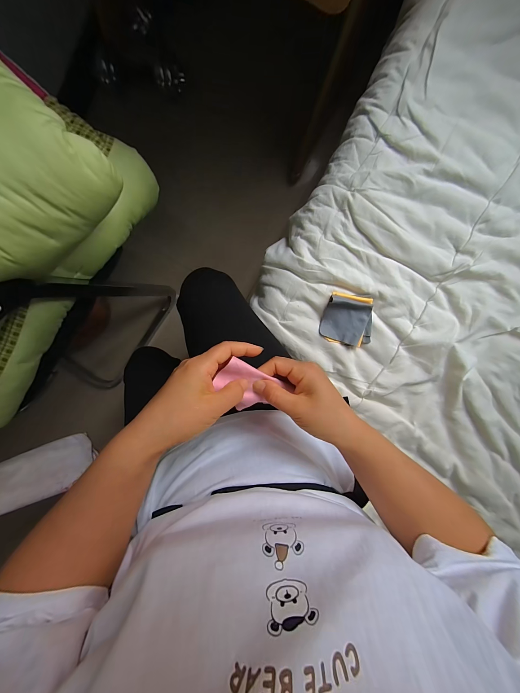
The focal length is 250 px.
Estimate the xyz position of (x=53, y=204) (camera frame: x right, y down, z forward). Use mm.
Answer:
(-246, -169, 300)

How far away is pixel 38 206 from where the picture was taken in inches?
11.54

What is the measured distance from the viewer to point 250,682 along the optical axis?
0.130m

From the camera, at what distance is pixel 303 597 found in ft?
0.541

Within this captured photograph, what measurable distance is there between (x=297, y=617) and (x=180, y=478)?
20.0 cm

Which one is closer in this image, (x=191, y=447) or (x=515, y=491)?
(x=191, y=447)

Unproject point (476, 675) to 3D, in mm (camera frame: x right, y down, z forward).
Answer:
(120, 183, 140)

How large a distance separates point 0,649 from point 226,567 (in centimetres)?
15.6

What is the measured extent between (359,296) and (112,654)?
49.4cm

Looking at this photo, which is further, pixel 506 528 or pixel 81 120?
pixel 506 528

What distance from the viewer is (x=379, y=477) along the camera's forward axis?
0.856 feet

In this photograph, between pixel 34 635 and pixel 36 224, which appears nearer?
pixel 34 635

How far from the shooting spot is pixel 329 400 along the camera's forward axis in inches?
9.78

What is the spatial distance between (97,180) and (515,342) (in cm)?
70.8

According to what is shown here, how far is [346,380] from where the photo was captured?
0.485 m

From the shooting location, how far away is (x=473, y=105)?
40.7cm

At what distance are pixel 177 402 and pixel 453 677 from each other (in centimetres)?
23.6

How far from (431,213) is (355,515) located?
0.476 meters

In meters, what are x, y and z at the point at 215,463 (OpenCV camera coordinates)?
(-0.055, 0.143, 0.308)

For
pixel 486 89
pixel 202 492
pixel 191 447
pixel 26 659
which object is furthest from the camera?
pixel 486 89

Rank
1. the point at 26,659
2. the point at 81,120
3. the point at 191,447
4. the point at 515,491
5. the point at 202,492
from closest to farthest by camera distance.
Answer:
the point at 26,659 → the point at 202,492 → the point at 191,447 → the point at 81,120 → the point at 515,491

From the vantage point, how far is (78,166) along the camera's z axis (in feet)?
0.965

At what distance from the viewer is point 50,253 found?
0.341 meters
